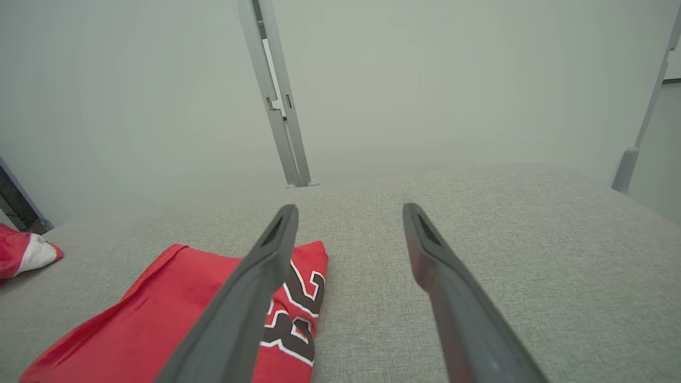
**Which is nearer to the camera, would you say: the surface at (x=318, y=344) or the surface at (x=362, y=79)?**
the surface at (x=318, y=344)

**Which is nearer to the camera, would you say: the surface at (x=371, y=121) or the surface at (x=357, y=339)?**
the surface at (x=357, y=339)

**Which is nearer to the camera, would you say: the surface at (x=276, y=349) or the surface at (x=615, y=207)?**
the surface at (x=276, y=349)

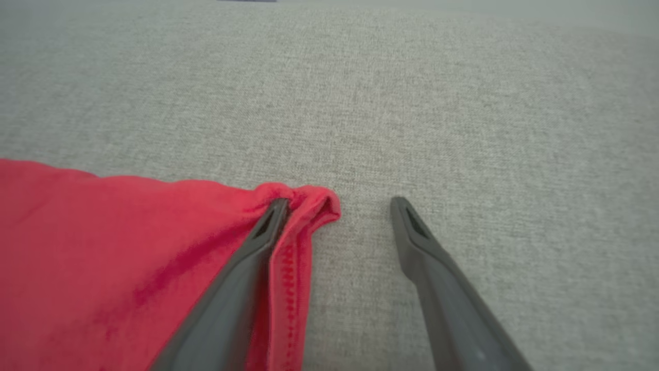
**Which is nearer to the camera, would you say: the surface at (x=129, y=208) or the surface at (x=530, y=100)?**
the surface at (x=129, y=208)

**Which is nearer to the camera, would you say: the surface at (x=236, y=196) or the surface at (x=346, y=119)?**
the surface at (x=236, y=196)

**Which is nearer to the camera, would you say: the surface at (x=120, y=323) or the surface at (x=452, y=146)?**
the surface at (x=120, y=323)

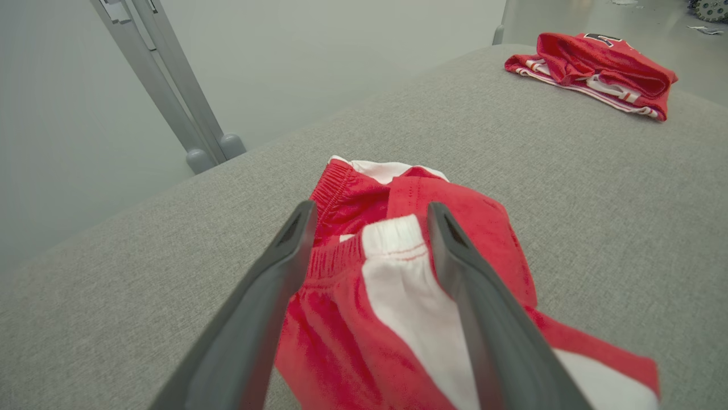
**Which is nearer to the camera, would you say: the surface at (x=415, y=280) or the surface at (x=469, y=126)?**
the surface at (x=415, y=280)

**Which is nearer to the camera, would you say: the surface at (x=430, y=122) or the surface at (x=145, y=58)?**
the surface at (x=430, y=122)

**Which is nearer to the camera, would you say: the surface at (x=479, y=225) or the surface at (x=205, y=292)?**
the surface at (x=479, y=225)

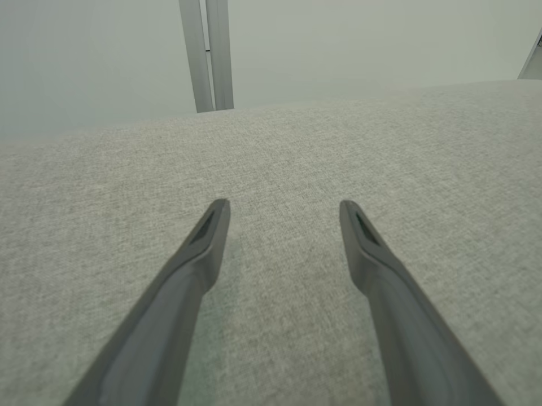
**Which is nearer to the camera, would you say: the surface at (x=61, y=114) or the surface at (x=133, y=148)?**
the surface at (x=133, y=148)

**Which is nearer to the camera, would you say: the surface at (x=536, y=210) or the surface at (x=13, y=288)?**
the surface at (x=13, y=288)

**Which is nearer to the camera, would you say: the surface at (x=87, y=167) or the surface at (x=508, y=370)?**
the surface at (x=508, y=370)

